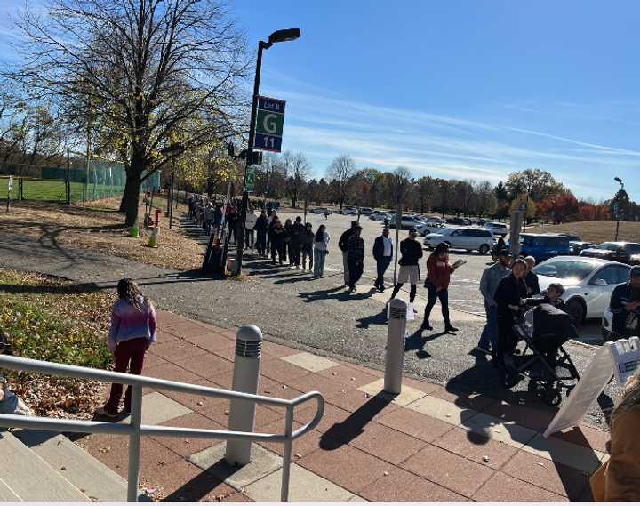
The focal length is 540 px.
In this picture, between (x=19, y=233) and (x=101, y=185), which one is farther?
(x=101, y=185)

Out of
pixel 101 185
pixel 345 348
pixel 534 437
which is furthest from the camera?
pixel 101 185

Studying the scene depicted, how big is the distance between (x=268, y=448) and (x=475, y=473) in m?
1.87

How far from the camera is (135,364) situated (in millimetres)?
5523

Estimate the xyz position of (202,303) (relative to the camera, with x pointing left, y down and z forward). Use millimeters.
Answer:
(2386, 1026, 10844)

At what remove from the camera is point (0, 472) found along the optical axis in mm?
3646

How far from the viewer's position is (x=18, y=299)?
29.0 ft

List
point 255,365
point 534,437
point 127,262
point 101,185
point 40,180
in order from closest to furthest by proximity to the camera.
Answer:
point 255,365, point 534,437, point 127,262, point 101,185, point 40,180

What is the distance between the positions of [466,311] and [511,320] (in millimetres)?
5515

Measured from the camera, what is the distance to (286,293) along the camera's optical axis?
12.8 meters

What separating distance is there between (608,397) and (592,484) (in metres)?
5.52

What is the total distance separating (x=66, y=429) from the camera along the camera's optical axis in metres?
2.12

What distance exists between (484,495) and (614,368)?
1781mm

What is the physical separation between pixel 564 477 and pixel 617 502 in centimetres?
343

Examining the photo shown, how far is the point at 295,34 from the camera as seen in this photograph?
13.4 meters

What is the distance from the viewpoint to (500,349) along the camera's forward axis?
7.52 meters

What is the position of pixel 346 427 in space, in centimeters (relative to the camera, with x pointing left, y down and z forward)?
(-27, 180, 552)

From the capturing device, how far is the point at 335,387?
670cm

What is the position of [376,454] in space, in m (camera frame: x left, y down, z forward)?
(-0.52, 1.87, 4.96)

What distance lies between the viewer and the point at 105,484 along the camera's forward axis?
3.97 m

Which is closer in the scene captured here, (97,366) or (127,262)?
(97,366)

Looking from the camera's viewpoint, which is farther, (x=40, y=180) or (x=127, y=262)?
(x=40, y=180)

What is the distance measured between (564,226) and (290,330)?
7143cm
